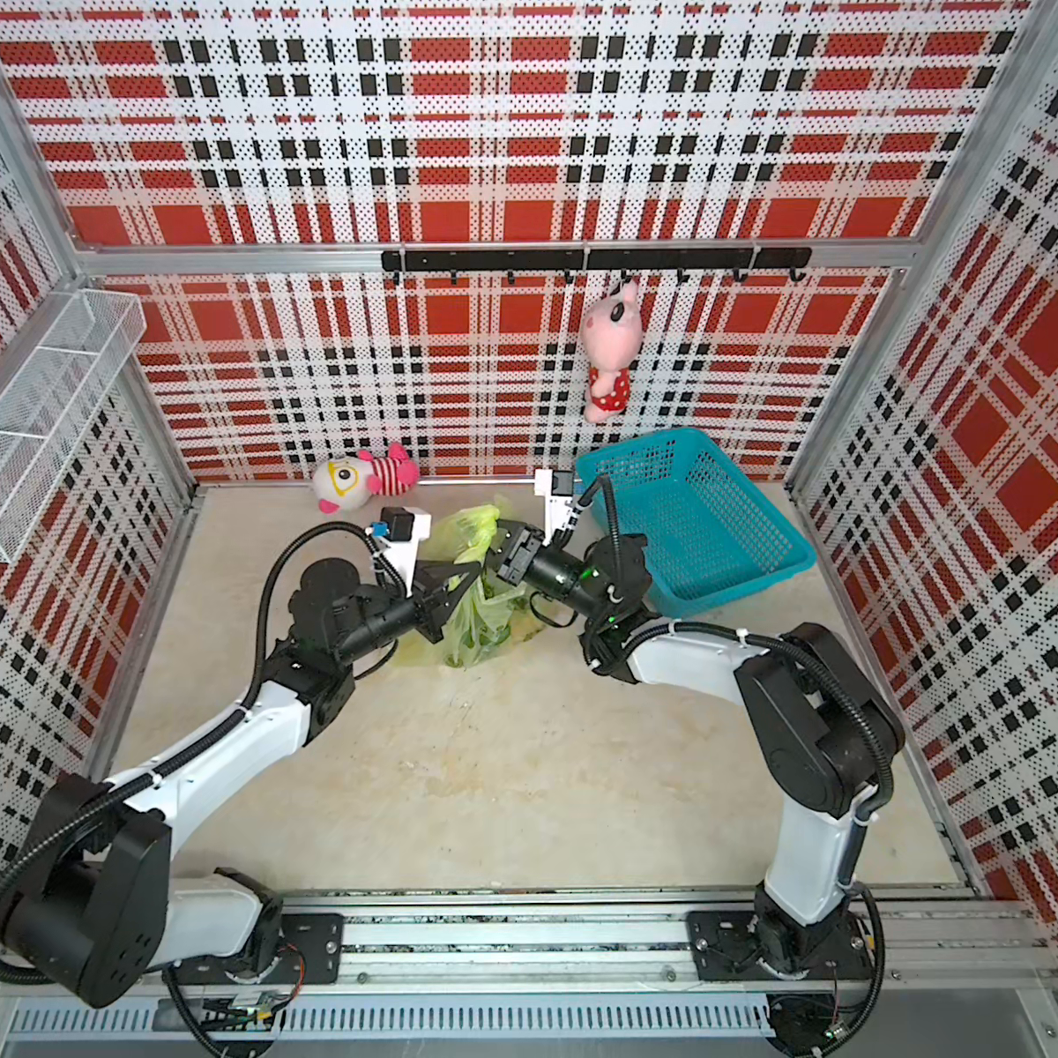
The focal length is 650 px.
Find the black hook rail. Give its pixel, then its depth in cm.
(679, 261), 89.4 cm
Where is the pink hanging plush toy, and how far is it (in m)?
(609, 329), 0.923 m
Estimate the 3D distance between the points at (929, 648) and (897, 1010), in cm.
46.8
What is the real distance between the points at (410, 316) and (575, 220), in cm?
28.1
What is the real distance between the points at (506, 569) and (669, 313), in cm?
54.8
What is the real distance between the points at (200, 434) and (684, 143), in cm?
90.1
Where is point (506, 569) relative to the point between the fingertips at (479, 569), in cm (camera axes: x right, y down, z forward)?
3.1, 0.0, -1.8
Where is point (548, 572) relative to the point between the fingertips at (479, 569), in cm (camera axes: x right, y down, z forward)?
8.2, 0.4, -0.5
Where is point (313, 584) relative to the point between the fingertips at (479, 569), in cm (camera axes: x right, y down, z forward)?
-16.1, 0.9, -14.5
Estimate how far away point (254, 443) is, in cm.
121.6
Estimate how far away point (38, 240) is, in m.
0.86
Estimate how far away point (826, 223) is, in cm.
89.9
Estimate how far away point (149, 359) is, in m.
1.05
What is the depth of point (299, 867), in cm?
81.4
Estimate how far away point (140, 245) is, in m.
0.91
